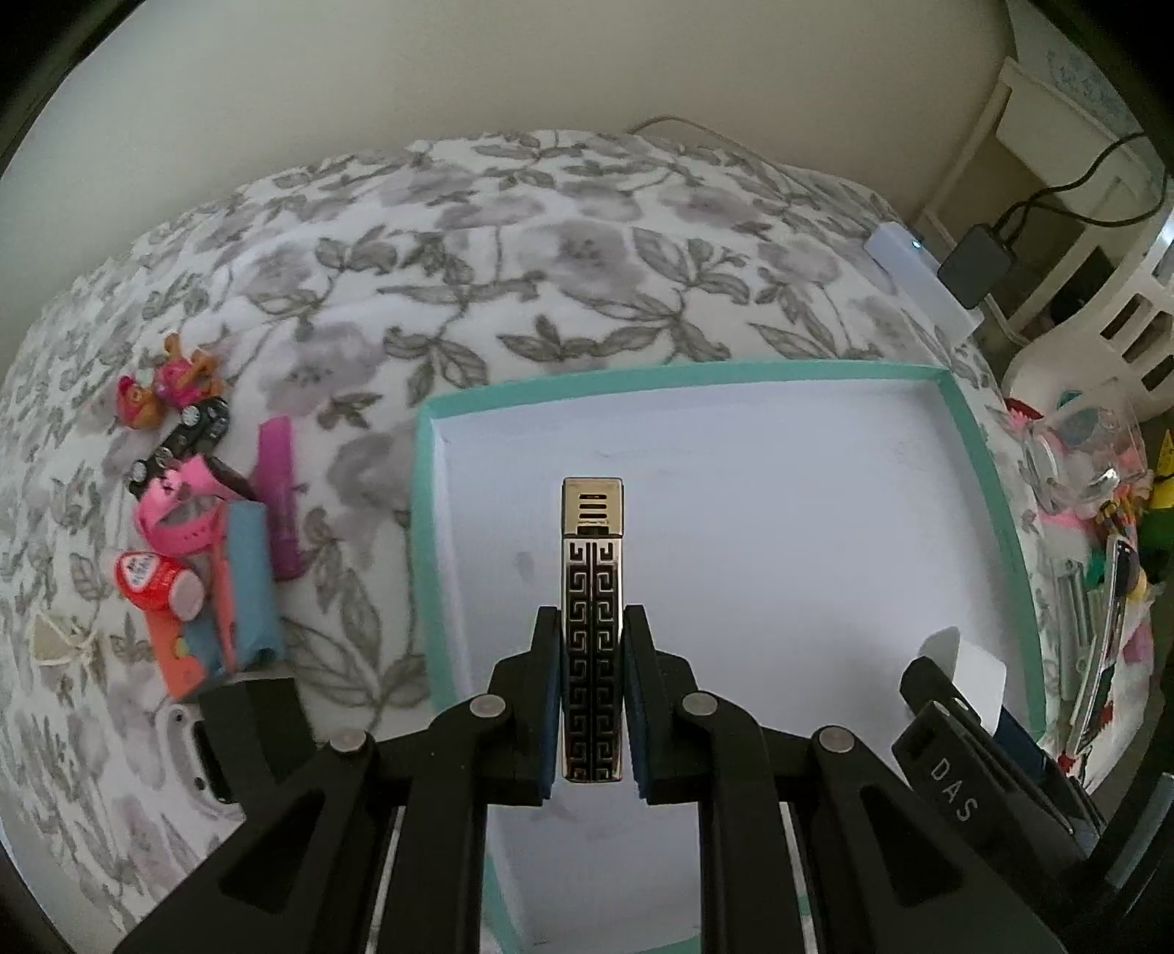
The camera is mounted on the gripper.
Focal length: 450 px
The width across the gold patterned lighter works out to 1.4 centimeters.
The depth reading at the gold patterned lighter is 11.3 centimeters.
